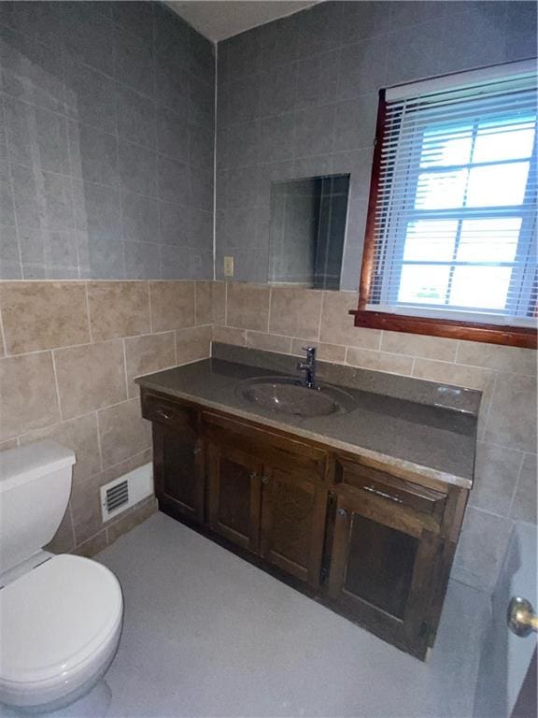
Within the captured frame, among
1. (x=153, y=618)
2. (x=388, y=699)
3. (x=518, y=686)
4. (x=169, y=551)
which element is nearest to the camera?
(x=518, y=686)

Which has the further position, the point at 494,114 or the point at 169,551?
the point at 169,551

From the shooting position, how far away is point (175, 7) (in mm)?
1481

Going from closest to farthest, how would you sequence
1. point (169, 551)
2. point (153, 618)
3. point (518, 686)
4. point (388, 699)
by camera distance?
point (518, 686) < point (388, 699) < point (153, 618) < point (169, 551)

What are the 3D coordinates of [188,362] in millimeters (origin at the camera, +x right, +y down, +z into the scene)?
(-479, 19, 1945)

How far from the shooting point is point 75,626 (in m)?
0.95

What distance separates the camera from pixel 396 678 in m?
1.20

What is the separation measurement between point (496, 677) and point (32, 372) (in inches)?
71.1

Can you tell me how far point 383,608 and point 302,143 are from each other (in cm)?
204

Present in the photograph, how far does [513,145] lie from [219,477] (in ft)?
5.87

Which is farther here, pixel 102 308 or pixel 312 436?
pixel 102 308

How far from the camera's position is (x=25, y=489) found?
1118 millimetres

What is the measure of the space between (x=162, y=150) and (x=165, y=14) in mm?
559

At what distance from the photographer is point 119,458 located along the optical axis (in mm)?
1652

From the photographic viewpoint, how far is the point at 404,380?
1527 mm

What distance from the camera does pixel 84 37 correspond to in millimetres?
1235

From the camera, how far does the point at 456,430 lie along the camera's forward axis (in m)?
1.26

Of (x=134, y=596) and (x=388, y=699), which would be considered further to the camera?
(x=134, y=596)

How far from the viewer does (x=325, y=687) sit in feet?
3.82

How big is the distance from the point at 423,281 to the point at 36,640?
1815mm

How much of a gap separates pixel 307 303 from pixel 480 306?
762mm

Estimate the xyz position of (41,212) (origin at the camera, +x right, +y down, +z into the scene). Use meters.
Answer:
(-0.83, -0.54, 1.20)

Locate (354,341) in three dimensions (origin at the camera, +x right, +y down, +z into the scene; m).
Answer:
(0.42, -0.09, 1.63)
